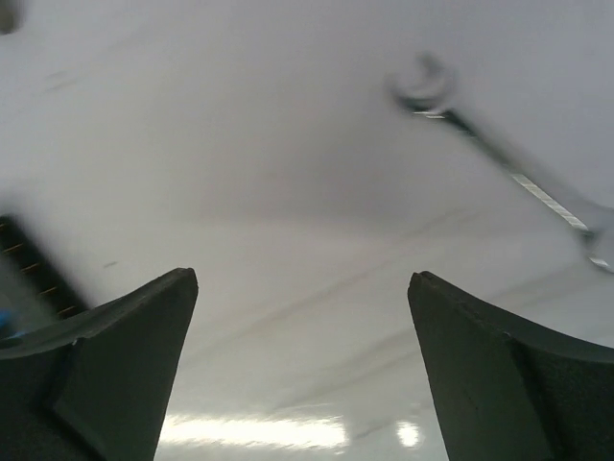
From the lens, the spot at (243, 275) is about 22.2 cm away.
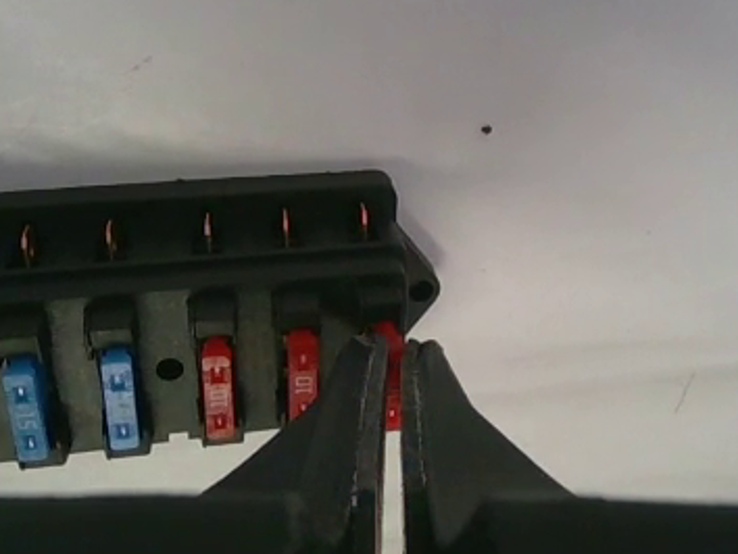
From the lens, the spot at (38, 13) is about 14.3 cm away.
